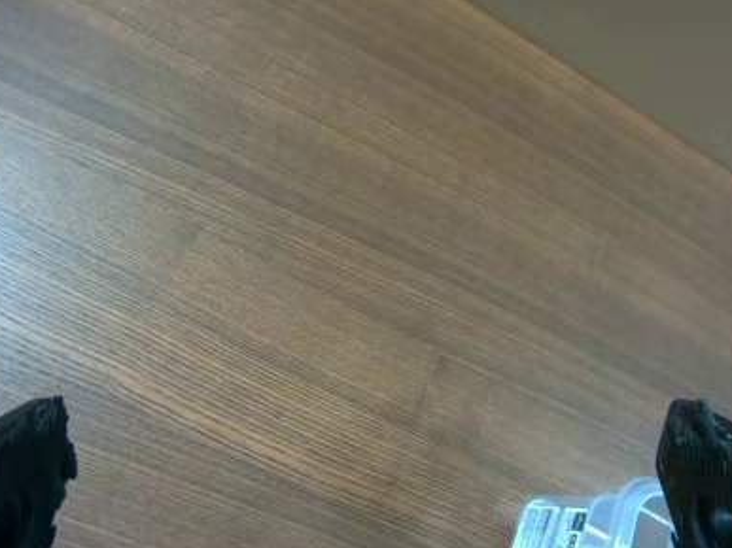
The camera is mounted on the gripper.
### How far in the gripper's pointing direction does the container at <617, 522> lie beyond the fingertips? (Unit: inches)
4.6 inches or so.

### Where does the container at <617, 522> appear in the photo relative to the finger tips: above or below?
The container at <617, 522> appears below the finger tips in the photo.

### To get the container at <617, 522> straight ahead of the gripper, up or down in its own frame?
The gripper should go down.

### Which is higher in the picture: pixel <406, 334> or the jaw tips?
Pixel <406, 334> is higher in the picture.

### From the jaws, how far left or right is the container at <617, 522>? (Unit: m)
0.114 meters right or so.

